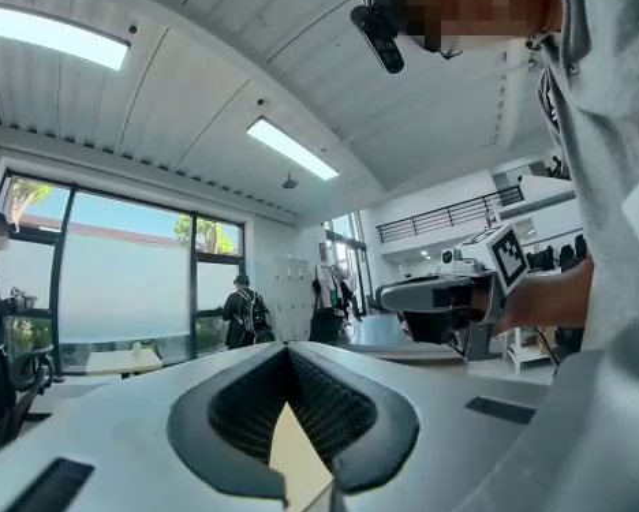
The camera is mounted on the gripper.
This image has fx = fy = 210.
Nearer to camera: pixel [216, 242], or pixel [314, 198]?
Pixel [216, 242] is closer.
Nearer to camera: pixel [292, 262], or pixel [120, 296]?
Pixel [120, 296] is closer.
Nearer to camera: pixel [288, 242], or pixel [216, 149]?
Pixel [216, 149] is closer.
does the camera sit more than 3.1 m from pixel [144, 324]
No.
